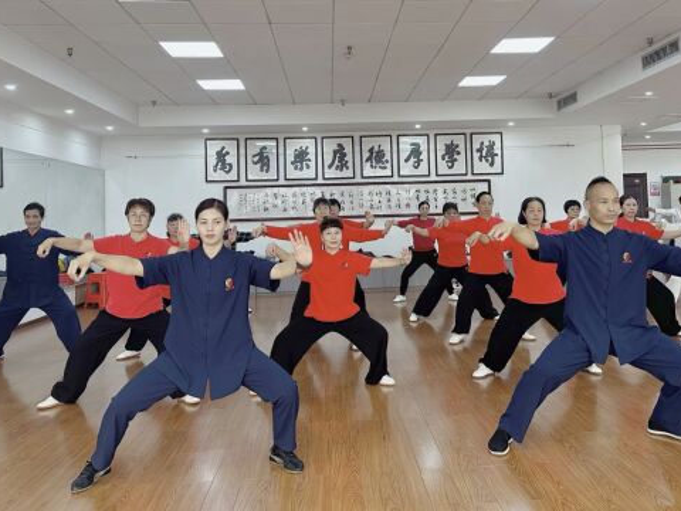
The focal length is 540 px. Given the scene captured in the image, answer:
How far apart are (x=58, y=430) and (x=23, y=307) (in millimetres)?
1843

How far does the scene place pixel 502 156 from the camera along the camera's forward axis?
9.69m

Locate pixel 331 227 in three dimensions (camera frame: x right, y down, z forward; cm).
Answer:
(-6, -18, 362)

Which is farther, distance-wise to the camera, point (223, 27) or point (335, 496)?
point (223, 27)

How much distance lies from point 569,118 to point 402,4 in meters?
5.19

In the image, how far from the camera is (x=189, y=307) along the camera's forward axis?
2.49m

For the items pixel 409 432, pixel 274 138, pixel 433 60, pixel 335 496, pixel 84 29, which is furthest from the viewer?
pixel 274 138

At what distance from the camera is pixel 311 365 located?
450 cm

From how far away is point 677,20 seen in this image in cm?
537

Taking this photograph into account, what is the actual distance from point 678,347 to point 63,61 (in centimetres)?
669

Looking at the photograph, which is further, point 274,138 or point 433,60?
point 274,138

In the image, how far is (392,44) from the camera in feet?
19.5

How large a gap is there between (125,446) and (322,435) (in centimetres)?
102

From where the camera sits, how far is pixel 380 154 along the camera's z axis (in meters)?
9.62

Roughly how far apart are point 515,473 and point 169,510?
146 cm

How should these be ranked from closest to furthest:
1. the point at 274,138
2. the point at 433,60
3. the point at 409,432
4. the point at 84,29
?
1. the point at 409,432
2. the point at 84,29
3. the point at 433,60
4. the point at 274,138

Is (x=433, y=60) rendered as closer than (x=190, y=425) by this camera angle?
No

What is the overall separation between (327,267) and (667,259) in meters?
2.01

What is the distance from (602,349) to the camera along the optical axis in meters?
2.49

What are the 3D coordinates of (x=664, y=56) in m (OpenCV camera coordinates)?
(3.68, -2.26, 5.96)

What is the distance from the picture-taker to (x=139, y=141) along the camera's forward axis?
9654mm

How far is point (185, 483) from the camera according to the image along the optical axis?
2.43 metres

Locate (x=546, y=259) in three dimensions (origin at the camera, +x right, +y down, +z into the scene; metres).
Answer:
(1.01, 0.02, 2.60)
